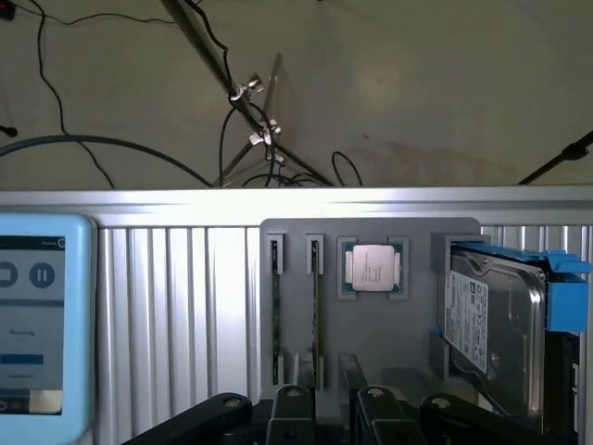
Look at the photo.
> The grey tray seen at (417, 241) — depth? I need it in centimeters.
I'd estimate 34.1 cm.
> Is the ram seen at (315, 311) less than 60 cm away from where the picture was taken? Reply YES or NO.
YES.
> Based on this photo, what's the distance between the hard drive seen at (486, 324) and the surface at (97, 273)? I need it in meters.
Around 0.345 m, point to point.
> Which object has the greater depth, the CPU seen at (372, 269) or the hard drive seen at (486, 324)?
Probably the CPU.
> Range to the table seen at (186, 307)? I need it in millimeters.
I'd estimate 359 mm.
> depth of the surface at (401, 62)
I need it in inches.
Depth: 47.2 in.
